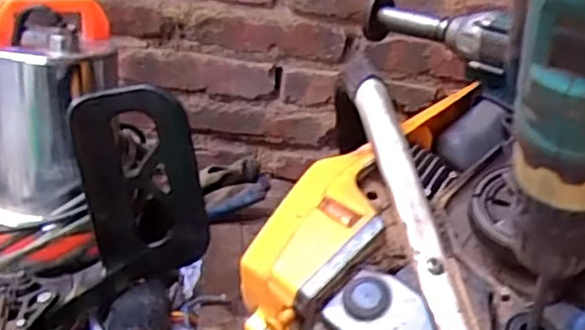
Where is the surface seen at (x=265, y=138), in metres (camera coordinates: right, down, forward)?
(-0.041, -0.041, 0.994)

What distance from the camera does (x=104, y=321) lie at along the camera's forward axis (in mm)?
513

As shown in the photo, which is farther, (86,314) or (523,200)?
(86,314)

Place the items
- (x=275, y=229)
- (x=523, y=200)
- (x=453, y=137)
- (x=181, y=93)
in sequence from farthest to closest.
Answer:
1. (x=181, y=93)
2. (x=453, y=137)
3. (x=275, y=229)
4. (x=523, y=200)

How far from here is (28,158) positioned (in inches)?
21.50

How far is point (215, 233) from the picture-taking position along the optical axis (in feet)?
2.184

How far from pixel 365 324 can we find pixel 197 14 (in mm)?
675

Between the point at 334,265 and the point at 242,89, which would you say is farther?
the point at 242,89

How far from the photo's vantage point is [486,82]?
25.48 inches

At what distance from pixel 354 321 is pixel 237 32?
66.1 centimetres

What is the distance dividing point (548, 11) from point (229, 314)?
0.403m

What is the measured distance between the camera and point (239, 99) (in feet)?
3.192

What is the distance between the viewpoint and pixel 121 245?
518 mm

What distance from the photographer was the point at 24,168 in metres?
0.555

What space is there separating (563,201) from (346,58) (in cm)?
73.5

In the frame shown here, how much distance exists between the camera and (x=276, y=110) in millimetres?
980

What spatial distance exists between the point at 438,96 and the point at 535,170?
758mm

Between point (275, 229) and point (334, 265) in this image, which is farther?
point (275, 229)

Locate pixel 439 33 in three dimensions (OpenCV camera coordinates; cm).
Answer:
(15.0, -13.4, 66.6)

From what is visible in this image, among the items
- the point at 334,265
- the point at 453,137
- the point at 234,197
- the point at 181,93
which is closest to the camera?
the point at 334,265

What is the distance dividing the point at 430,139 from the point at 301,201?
0.392 ft

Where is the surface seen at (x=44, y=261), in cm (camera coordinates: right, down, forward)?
(-20.1, 7.8, 53.1)

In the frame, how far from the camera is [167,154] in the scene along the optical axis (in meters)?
0.522
